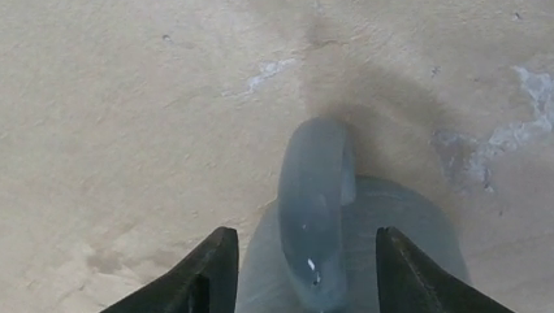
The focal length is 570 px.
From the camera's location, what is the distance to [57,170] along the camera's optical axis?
0.237 meters

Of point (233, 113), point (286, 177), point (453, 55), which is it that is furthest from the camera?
point (233, 113)

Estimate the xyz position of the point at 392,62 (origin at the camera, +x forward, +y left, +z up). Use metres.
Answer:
(0.193, -0.040, 0.032)

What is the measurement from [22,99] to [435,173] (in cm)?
15.9

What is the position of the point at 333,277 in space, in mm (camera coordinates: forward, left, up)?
(155, -16, -34)

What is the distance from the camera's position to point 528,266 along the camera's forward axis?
0.242 metres

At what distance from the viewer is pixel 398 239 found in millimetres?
126

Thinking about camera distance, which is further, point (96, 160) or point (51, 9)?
point (96, 160)

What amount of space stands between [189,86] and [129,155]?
0.139 feet

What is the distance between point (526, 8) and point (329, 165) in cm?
8.2

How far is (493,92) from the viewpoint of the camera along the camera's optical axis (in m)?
0.196

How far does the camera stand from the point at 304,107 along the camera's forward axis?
207mm

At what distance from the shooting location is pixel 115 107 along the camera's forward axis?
21.6 centimetres

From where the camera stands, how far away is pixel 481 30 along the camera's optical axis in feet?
0.601

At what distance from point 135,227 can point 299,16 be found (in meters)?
0.123

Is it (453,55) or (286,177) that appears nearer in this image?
(286,177)

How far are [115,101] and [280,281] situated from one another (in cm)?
9.3

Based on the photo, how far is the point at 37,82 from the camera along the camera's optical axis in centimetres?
21.3

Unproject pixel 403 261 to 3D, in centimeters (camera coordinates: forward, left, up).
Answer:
(11.0, -2.5, -2.1)

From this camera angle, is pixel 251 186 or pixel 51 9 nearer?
pixel 51 9

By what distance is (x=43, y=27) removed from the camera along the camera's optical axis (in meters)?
0.200

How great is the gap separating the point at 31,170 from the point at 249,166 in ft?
0.298

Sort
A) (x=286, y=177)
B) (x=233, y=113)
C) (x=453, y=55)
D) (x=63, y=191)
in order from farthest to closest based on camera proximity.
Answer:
(x=63, y=191) > (x=233, y=113) > (x=453, y=55) > (x=286, y=177)
